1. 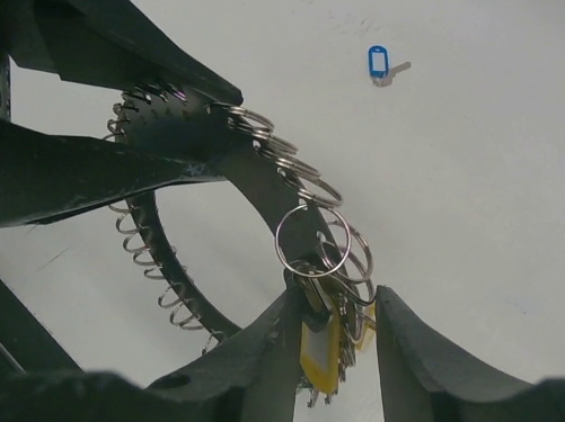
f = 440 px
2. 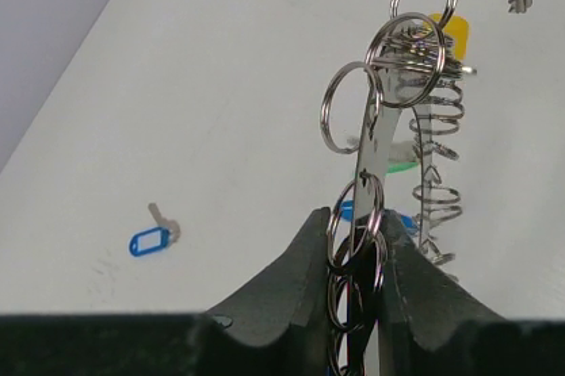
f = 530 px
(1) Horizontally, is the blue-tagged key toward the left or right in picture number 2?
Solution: left
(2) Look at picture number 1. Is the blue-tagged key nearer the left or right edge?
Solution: right
